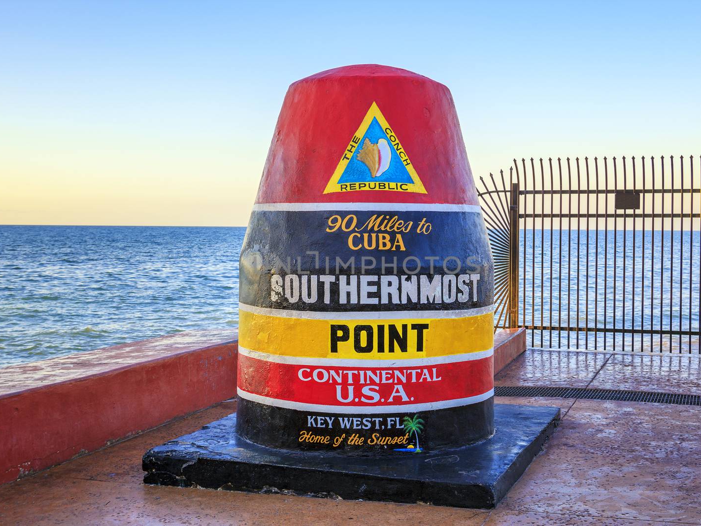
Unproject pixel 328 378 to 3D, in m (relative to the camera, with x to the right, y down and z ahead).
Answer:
(-0.14, 0.72, 4.75)

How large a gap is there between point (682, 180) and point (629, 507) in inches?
279

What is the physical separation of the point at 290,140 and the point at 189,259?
2572 inches

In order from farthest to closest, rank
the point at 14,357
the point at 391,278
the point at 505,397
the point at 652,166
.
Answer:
the point at 14,357
the point at 652,166
the point at 505,397
the point at 391,278

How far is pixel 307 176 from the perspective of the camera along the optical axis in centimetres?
494

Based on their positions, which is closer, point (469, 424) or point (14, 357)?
point (469, 424)

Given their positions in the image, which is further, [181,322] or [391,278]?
[181,322]

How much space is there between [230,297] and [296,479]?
1329 inches

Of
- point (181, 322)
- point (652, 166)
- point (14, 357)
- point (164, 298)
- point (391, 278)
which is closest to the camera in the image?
point (391, 278)

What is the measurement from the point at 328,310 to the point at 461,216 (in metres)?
1.12

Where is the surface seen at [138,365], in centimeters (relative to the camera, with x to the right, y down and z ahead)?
(-160, 77, 577)

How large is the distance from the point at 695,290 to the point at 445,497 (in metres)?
40.5

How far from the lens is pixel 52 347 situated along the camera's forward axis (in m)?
22.9

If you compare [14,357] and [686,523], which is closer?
[686,523]

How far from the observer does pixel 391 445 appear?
15.6 ft

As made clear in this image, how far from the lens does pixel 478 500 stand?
4214 mm

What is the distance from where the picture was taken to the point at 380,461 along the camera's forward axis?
15.2ft

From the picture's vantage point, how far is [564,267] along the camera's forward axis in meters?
67.3

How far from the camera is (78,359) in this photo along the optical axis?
20.1 feet

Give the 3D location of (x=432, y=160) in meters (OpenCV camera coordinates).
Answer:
(0.54, -0.67, 5.00)

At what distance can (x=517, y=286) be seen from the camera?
1121 centimetres

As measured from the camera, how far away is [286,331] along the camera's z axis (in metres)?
4.84

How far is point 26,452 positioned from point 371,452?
2157mm
